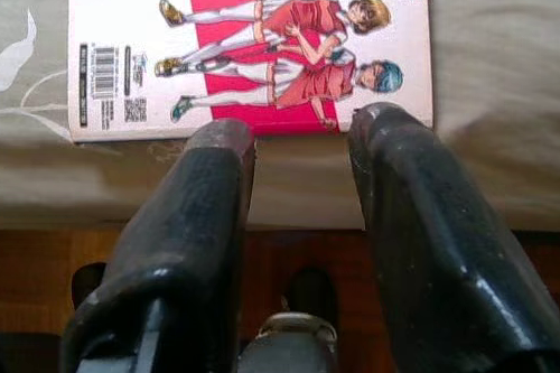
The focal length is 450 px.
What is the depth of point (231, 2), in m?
0.26
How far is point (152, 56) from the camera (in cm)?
26.7
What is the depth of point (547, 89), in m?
0.25
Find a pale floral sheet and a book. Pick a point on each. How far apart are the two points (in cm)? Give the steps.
Pale floral sheet: at (532, 10), depth ≈ 24.8 cm
Book: at (269, 12), depth ≈ 26.0 cm
Difference across the image ≈ 14.9 cm
Depth difference = 26.0 - 24.8 = 1.2 cm
Straight-line distance = √(difference across the image² + depth difference²) = √(14.9² + 1.2²) = 14.9 cm
